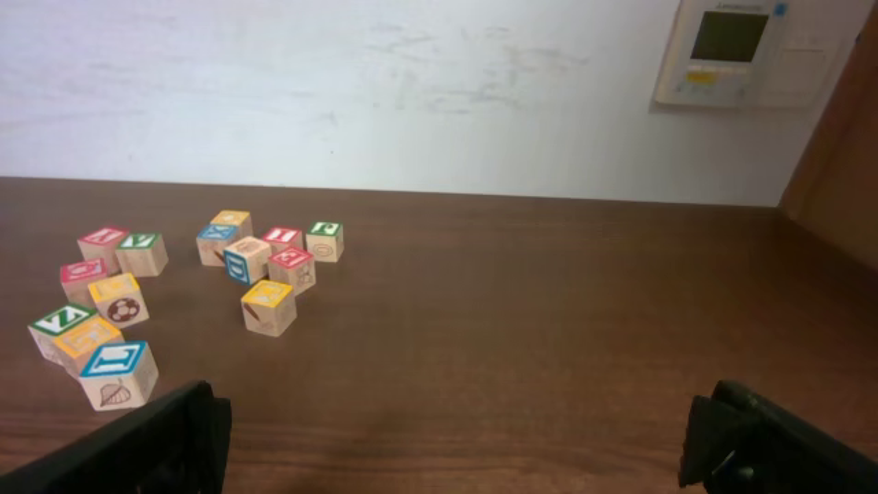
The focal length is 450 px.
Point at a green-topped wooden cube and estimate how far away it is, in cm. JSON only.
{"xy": [141, 247], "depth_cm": 40.3}
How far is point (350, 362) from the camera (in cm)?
33.8
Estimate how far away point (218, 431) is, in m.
0.090
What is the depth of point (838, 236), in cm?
58.8
